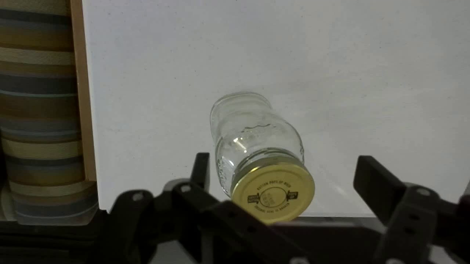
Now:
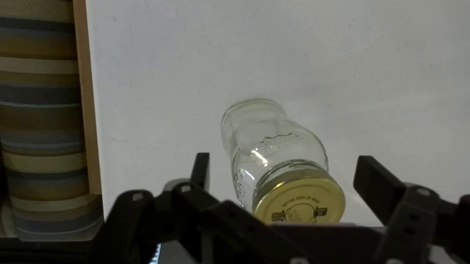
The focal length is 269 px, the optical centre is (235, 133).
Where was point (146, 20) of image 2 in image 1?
[139, 15]
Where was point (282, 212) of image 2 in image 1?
[257, 194]
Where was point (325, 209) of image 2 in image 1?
[296, 193]
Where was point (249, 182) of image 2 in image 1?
[229, 167]
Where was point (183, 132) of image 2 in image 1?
[174, 123]
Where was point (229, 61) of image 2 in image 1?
[218, 55]
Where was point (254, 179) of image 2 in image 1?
[233, 165]
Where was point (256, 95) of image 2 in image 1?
[244, 89]
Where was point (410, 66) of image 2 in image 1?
[391, 64]
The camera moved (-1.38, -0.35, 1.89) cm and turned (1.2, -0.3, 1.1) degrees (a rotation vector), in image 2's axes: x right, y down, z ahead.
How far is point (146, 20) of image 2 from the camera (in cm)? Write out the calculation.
Same point in image 1: (139, 15)
Lens distortion: small
With the camera's turn undone = (139, 15) rotated by (-1.2, 0.3, -1.1) degrees = (139, 24)
Parallax in x = 139 − 146 = -7 px, too small to triangulate
Depth by eye ≈ 28.9 cm
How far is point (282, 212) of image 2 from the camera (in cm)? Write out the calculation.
Same point in image 1: (257, 194)
Lens distortion: small
With the camera's turn undone = (257, 194) rotated by (-1.2, 0.3, -1.1) degrees = (260, 200)
Parallax in x = 260 − 282 = -22 px
Pixels from centre = 260 − 235 = 25 px
Depth = (focal length × move right − pixels from centre × move ahead) / parallax = (269 × (-1.38) − 25 × 1.89) / (-22) = (-371.22 − 47.25) / (-22) = -418.47 / (-22) = 19.0 cm
